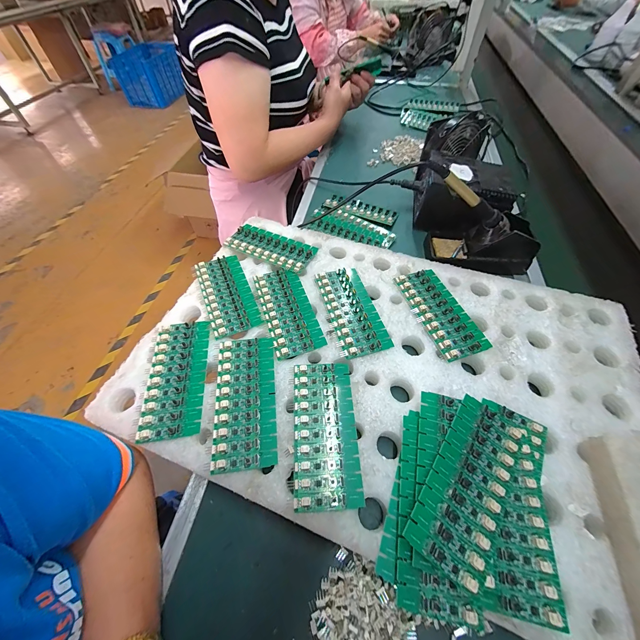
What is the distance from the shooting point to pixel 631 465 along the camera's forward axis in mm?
226

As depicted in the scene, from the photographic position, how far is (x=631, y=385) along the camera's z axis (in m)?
0.300

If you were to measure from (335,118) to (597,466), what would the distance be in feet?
2.450

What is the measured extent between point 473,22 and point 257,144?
2.639 ft

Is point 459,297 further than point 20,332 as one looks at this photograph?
No

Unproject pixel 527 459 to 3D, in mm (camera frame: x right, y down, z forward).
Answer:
(189, 126, 252)

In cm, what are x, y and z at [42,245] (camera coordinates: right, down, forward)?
(-164.3, -44.1, 164.0)

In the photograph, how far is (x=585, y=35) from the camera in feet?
4.409

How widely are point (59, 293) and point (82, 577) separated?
67.85 inches

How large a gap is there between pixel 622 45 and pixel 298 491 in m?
1.812

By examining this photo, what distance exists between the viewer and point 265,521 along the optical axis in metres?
0.266

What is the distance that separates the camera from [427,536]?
0.205 m

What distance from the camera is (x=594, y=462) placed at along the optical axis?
25.0cm

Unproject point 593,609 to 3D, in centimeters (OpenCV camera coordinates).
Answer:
(20.3, 21.5, 20.6)

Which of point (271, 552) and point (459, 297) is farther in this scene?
point (459, 297)

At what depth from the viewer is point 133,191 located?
1.912 metres

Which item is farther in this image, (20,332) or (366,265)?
(20,332)

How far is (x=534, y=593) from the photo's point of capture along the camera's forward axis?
0.203 metres

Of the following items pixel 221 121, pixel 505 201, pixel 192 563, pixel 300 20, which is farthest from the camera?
pixel 300 20

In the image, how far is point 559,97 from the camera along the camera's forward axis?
714mm

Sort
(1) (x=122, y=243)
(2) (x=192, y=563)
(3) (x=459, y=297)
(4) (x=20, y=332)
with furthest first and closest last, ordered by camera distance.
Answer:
(1) (x=122, y=243)
(4) (x=20, y=332)
(3) (x=459, y=297)
(2) (x=192, y=563)

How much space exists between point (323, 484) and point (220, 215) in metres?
0.776

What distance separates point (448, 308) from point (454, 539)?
0.248m
